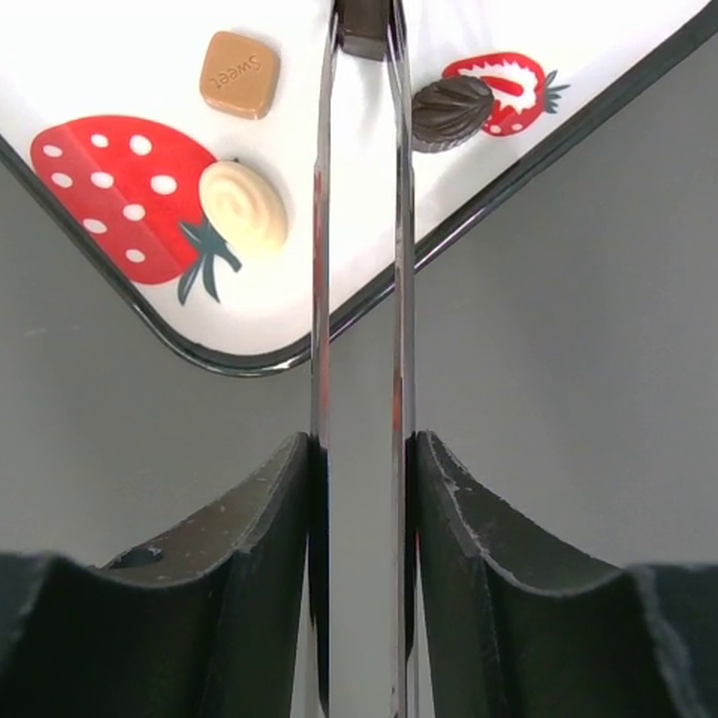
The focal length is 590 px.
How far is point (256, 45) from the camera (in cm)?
21.0
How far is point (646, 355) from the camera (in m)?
0.240
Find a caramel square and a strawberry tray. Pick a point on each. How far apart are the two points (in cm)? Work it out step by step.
Caramel square: pixel (238, 74), depth ≈ 21.3 cm
Strawberry tray: pixel (80, 60), depth ≈ 21.5 cm
Difference in the image plane ≈ 6.0 cm
Depth difference = 21.5 − 21.3 = 0.2 cm
Straight-line distance = √(difference in the image plane² + depth difference²) = √(6.0² + 0.2²) = 6.0 cm
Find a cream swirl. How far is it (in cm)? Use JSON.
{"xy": [246, 205], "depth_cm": 21.9}
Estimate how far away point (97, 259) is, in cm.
21.9
